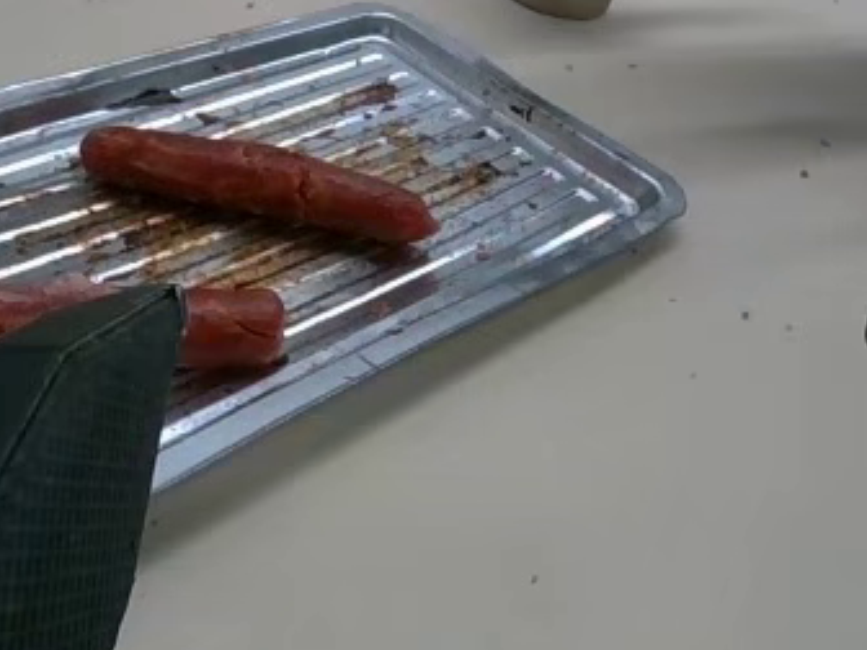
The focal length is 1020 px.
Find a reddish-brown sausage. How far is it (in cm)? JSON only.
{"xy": [249, 176], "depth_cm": 25.3}
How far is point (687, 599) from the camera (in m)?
0.195
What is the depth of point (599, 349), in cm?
25.1
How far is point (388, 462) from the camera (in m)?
0.206
